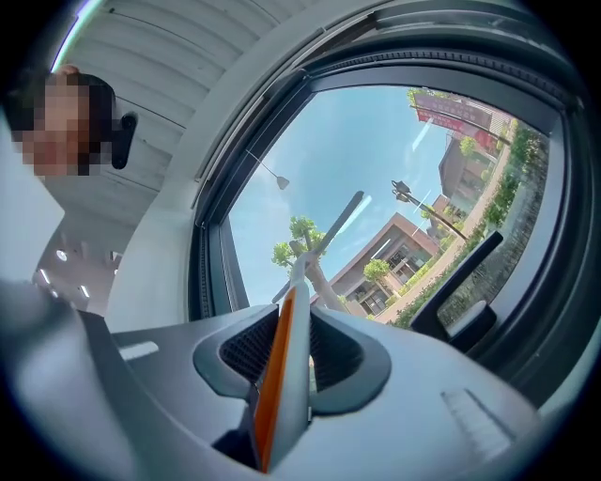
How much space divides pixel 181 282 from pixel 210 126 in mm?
1200

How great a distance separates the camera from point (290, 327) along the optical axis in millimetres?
81

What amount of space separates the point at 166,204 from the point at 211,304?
633mm

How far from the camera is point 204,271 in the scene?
43.4 centimetres

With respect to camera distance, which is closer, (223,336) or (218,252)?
(223,336)

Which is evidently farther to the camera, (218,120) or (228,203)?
(218,120)

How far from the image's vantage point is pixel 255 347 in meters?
0.07

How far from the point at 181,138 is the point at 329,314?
1623mm

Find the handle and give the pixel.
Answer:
(284, 362)

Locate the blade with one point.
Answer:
(332, 230)

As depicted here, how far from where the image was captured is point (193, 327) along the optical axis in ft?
0.17

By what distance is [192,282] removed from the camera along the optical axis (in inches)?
16.17

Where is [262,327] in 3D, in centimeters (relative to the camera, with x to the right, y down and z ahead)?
(-2.2, 5.6, 7.9)

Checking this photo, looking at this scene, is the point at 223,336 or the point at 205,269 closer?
the point at 223,336

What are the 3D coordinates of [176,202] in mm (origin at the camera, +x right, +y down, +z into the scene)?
(-699, -206, 657)

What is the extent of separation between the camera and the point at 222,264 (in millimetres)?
502

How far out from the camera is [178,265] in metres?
0.43

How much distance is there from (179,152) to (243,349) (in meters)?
1.57

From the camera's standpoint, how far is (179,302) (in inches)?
13.58
